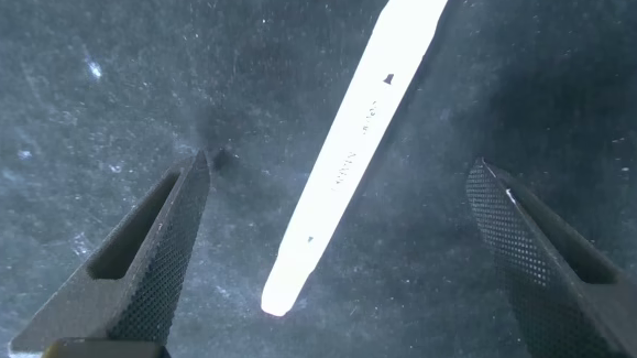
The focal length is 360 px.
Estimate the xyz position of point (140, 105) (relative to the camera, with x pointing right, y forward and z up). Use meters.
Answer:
(-0.063, 0.125, 0.026)

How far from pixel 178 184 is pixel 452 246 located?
10.6cm

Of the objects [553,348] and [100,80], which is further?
[100,80]

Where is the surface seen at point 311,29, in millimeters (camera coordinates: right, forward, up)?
(-2, 109, 45)

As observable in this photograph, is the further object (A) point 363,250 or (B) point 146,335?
(A) point 363,250

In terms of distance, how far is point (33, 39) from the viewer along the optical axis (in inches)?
4.59

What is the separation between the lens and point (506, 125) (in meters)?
0.119

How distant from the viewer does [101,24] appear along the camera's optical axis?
0.113 m

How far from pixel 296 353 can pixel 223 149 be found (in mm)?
115

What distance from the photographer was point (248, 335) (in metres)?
0.177

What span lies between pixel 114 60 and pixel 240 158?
0.052m

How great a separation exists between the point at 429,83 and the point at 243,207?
82 mm

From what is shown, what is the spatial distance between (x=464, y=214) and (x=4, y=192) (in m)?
0.188

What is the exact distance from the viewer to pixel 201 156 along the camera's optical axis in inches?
4.92

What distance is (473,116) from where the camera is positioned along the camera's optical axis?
0.388 ft

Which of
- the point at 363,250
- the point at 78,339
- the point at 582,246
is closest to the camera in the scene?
the point at 78,339

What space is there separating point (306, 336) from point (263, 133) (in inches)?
4.18

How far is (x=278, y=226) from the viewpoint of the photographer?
0.474ft

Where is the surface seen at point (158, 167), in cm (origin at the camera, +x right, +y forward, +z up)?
(-6.1, 13.6, 0.4)

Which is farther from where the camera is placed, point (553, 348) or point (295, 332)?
point (295, 332)

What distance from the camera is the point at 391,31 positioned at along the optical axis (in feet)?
0.325

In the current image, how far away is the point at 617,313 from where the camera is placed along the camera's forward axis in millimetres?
70

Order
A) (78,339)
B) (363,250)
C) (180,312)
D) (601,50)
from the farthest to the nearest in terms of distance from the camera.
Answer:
(180,312), (363,250), (601,50), (78,339)
